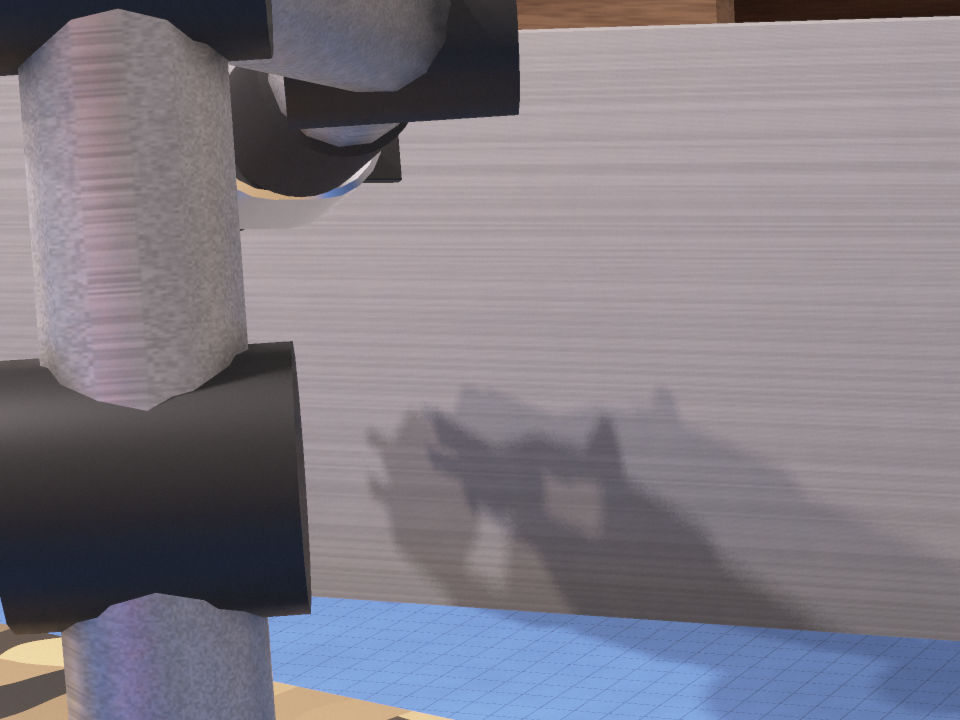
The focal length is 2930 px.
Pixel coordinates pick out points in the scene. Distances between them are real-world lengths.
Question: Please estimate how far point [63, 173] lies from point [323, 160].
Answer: 12.3 in

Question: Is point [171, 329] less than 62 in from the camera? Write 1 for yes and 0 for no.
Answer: 1

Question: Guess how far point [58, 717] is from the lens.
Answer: 44.2 in

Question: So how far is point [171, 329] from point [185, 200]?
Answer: 1.3 in

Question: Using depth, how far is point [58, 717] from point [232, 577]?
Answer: 16.6 in

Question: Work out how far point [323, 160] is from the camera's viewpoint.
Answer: 40.6 in

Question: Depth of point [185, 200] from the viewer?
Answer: 28.4 in

